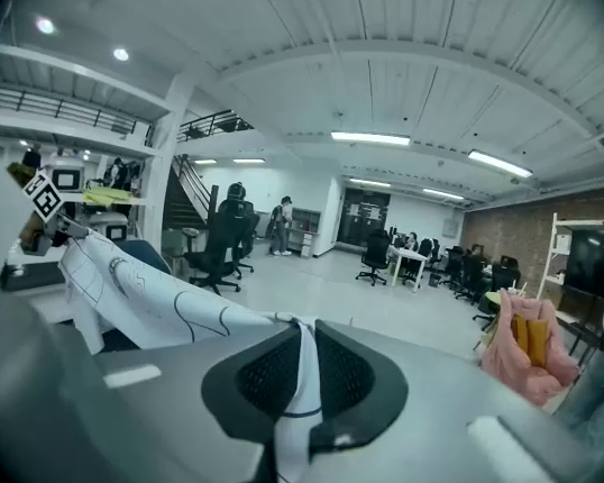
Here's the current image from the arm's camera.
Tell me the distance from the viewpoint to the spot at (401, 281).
Roughly 355.3 centimeters from the viewpoint.
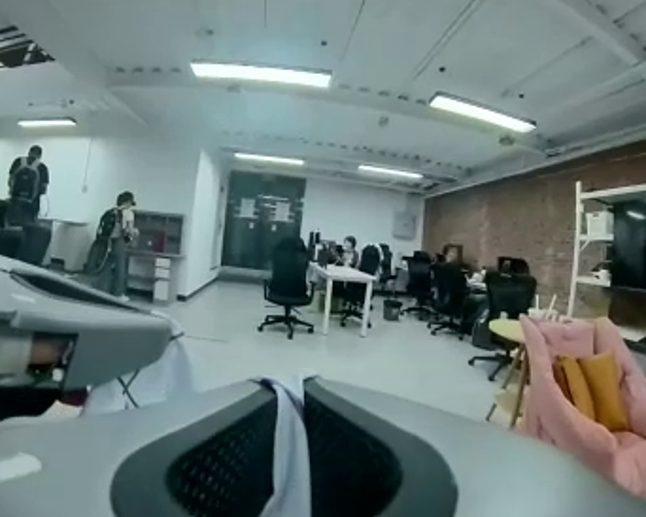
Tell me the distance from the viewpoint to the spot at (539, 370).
Roughly 97.1 centimeters from the viewpoint.
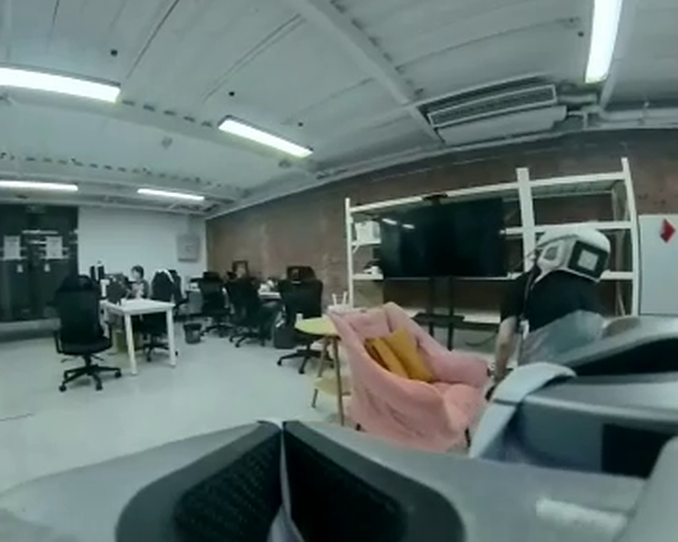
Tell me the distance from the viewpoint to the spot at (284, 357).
Roughly 319.9 centimeters from the viewpoint.
